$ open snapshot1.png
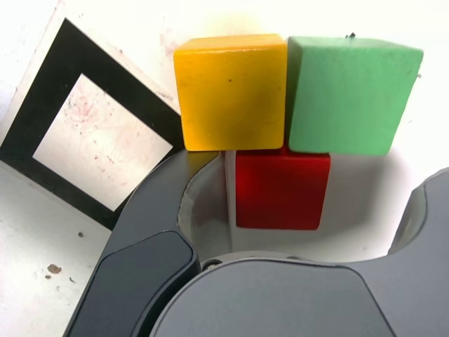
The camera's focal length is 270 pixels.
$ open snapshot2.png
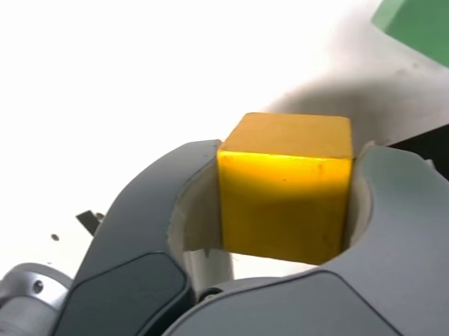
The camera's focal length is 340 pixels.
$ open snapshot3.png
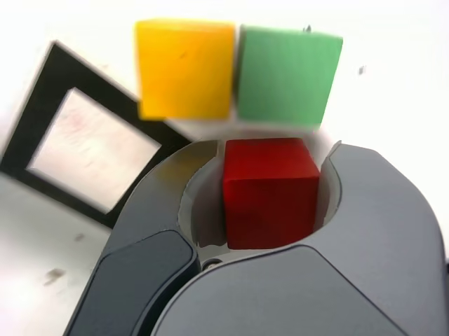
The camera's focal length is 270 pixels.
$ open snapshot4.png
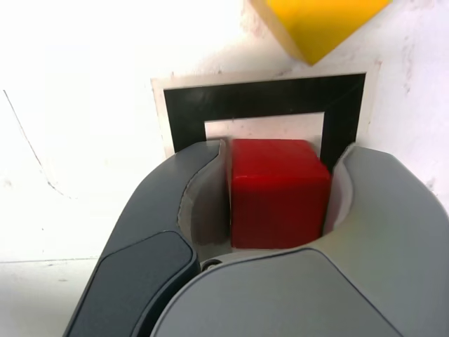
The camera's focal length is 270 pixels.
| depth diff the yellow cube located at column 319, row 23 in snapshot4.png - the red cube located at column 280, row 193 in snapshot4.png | -26 mm. |
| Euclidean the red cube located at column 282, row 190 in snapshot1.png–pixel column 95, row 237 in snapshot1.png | 157 mm. |
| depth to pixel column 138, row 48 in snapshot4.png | 125 mm. |
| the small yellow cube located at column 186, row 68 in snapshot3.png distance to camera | 117 mm. |
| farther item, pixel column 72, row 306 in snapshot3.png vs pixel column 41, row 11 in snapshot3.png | Pixel column 72, row 306 in snapshot3.png. |
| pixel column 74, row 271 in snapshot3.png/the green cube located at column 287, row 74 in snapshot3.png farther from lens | Pixel column 74, row 271 in snapshot3.png. |
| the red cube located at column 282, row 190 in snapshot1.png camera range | 114 mm. |
